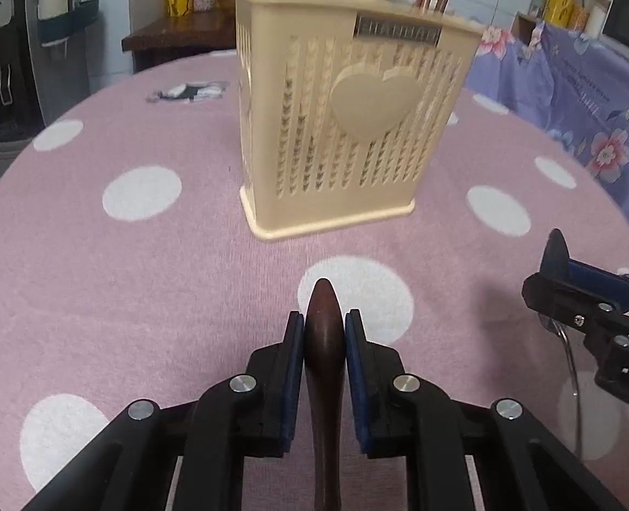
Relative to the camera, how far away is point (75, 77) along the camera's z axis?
647 mm

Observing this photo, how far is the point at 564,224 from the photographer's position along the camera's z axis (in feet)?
0.935

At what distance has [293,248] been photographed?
0.225 m

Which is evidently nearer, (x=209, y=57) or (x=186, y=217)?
(x=186, y=217)

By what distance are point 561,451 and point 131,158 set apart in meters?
0.346

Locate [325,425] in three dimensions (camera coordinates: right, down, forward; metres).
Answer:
(0.004, 0.060, 0.107)

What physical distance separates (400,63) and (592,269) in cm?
15.7

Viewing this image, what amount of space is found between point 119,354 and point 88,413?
1.59 inches

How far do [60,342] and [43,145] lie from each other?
27.3 cm

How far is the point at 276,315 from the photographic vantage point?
0.625 ft

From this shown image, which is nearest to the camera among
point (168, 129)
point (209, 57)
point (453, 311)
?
point (453, 311)

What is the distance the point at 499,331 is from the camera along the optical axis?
0.195 m

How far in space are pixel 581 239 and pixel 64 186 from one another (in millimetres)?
518

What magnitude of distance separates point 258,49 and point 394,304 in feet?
0.532

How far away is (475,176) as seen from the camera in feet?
1.032

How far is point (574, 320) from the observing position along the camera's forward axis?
0.112 meters

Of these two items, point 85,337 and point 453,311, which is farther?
point 453,311

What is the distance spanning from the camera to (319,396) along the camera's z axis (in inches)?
4.32

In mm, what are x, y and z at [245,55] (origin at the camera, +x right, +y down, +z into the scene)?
(-36, -102, 148)

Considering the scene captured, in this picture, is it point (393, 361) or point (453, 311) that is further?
point (453, 311)

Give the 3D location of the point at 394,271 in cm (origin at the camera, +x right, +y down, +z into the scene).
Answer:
(5.4, 1.1, 22.0)

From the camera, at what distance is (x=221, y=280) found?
0.202 meters

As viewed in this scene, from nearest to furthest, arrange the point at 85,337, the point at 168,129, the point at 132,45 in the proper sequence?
the point at 85,337
the point at 168,129
the point at 132,45
